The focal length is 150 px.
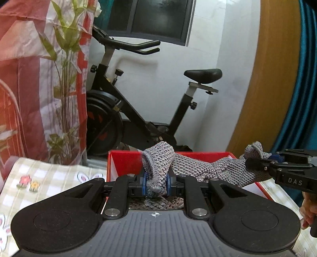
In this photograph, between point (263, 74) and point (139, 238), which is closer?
point (139, 238)

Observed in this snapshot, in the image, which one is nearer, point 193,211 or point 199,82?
point 193,211

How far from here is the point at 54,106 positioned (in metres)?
0.525

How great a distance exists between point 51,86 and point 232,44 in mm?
1137

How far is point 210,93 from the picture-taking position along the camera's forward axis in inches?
35.94

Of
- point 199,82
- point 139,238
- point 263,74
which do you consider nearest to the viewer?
point 139,238

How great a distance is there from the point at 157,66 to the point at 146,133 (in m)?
0.545

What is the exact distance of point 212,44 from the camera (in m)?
1.005

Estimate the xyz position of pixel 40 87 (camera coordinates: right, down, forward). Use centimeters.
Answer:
(-42.6, -17.0, 40.4)

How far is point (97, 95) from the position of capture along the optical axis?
2.952 ft

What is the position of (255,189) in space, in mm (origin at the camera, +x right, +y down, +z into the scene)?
(221, 125, 258)

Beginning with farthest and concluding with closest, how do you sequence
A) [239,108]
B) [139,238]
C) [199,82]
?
1. [199,82]
2. [239,108]
3. [139,238]

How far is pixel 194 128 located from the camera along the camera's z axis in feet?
4.414

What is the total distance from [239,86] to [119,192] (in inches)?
36.26

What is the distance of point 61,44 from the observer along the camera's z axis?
44.0 cm

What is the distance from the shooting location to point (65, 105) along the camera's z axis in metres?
0.614

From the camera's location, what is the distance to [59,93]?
1.767 feet

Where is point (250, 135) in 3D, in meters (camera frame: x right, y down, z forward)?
(0.511, 0.012, 0.679)

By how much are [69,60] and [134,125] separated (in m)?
0.629

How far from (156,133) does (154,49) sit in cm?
63.1

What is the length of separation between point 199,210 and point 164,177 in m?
0.061

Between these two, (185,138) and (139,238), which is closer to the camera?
(139,238)

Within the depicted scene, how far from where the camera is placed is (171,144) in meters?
1.097
